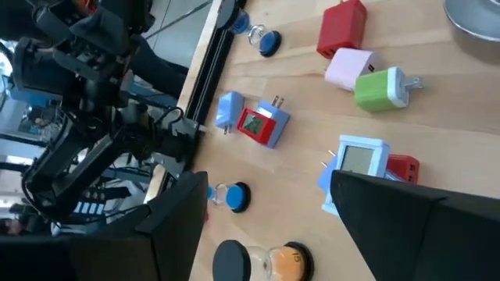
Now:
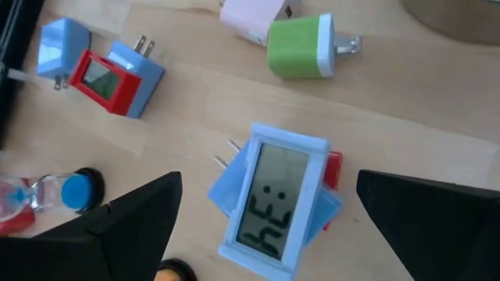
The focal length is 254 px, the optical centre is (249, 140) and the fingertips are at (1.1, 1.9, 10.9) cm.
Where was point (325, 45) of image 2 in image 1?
[393, 86]
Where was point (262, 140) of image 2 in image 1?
[346, 144]
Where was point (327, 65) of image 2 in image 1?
[397, 99]
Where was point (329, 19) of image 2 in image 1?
[394, 70]
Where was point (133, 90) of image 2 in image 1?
[271, 128]
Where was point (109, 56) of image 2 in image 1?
[257, 110]
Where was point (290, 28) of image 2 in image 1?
[368, 79]
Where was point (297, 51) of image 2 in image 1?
[374, 92]
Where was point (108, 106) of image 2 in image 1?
[257, 139]
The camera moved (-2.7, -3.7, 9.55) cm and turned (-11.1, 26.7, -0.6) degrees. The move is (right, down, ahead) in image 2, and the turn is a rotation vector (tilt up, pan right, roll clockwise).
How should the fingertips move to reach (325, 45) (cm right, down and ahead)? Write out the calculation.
In image 1: (393, 86)
Lens distortion: small
Without the rotation = (393, 86) rotated by (11.1, -26.7, 0.6) degrees = (266, 43)
Parallax in x = 266 - 325 = -59 px
Pixels from centre = 266 - 249 = 17 px
Depth = (focal length * move right - pixels from centre * move ahead) / parallax = (254 * (-2.7) - 17 * 9.55) / (-59) = (-685.8 - 162.35) / (-59) = -848.15 / (-59) = 14.4 cm
Right of the camera = (x - centre x) * depth / focal length = (325 - 249) * 14.4 / 254 = 4.3 cm
Down from the camera = (y - centre y) * depth / focal length = (45 - 140) * 14.4 / 254 = -5.4 cm
From the fingertips = (right, down, depth) - fingertips = (4.3, -5.4, 14.4) - (1.1, 1.9, 10.9) = (3.2, -7.3, 3.5) cm
Would the fingertips close on that exact spot? no
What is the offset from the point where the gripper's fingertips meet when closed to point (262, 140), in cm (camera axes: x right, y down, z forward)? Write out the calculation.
In image 1: (346, 144)
Lens distortion: small
Without the rotation = (346, 144) rotated by (11.1, -26.7, 0.6) degrees = (224, 95)
Parallax in y = 95 - 140 = -45 px
Pixels from centre = 95 - 140 = -45 px
Depth = (focal length * move down - pixels from centre * move ahead) / parallax = (254 * (-3.7) - (-45) * 9.55) / (-45) = (-939.8 - (-429.75)) / (-45) = -510.05 / (-45) = 11.3 cm
Right of the camera = (x - centre x) * depth / focal length = (262 - 249) * 11.3 / 254 = 0.6 cm
Down from the camera = (y - centre y) * depth / focal length = (140 - 140) * 11.3 / 254 = 0.0 cm
From the fingertips = (right, down, depth) - fingertips = (0.6, 0.0, 11.3) - (1.1, 1.9, 10.9) = (-0.5, -1.9, 0.4) cm
Would the fingertips close on that exact spot? maybe
